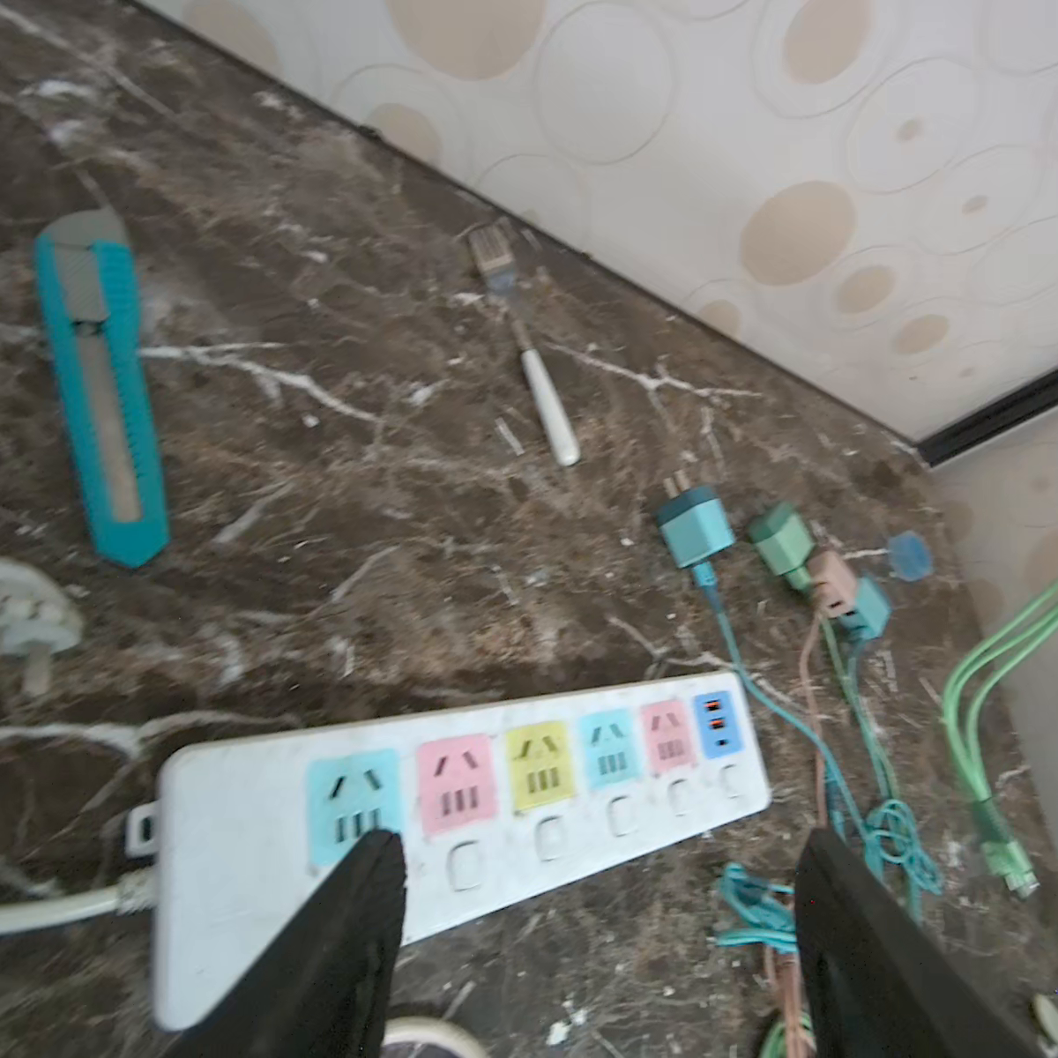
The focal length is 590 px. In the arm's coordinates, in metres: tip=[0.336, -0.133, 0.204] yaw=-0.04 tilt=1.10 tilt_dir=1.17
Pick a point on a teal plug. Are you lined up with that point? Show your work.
Teal plug: pixel (778, 534)
Where the gripper would land if lowered vertically: (305, 889)
Error right in the picture ≈ 0.301 m
Error up in the picture ≈ 0.232 m
Picture right, in the arm's axes = (cos(yaw), sin(yaw)) = (cos(-0.04), sin(-0.04)) = (0.999, -0.040)
Picture up, in the arm's axes = (-sin(yaw), cos(yaw)) = (0.040, 0.999)
Move = error right · picture right + error up · picture up = 0.301 · (0.999, -0.040) + 0.232 · (0.040, 0.999) = (0.310, 0.220) m
New position = tip + move = (0.336, -0.133) + (0.310, 0.220) = (0.646, 0.087) m
Distance to move = √(0.310² + 0.220²) = 0.380 m
Lined up (within 0.02 m)? 0.380 ≥ 0.02, so no
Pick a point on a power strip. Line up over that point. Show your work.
Power strip: pixel (531, 791)
Where the gripper would land if lowered vertically: (305, 889)
Error right in the picture ≈ 0.083 m
Error up in the picture ≈ 0.036 m
Picture right, in the arm's axes = (cos(yaw), sin(yaw)) = (cos(-0.04), sin(-0.04)) = (0.999, -0.040)
Picture up, in the arm's axes = (-sin(yaw), cos(yaw)) = (0.040, 0.999)
Move = error right · picture right + error up · picture up = 0.083 · (0.999, -0.040) + 0.036 · (0.040, 0.999) = (0.084, 0.033) m
New position = tip + move = (0.336, -0.133) + (0.084, 0.033) = (0.420, -0.100) m
Distance to move = √(0.084² + 0.033²) = 0.090 m
Lined up already (within 0.02 m)? 0.090 ≥ 0.02, so no
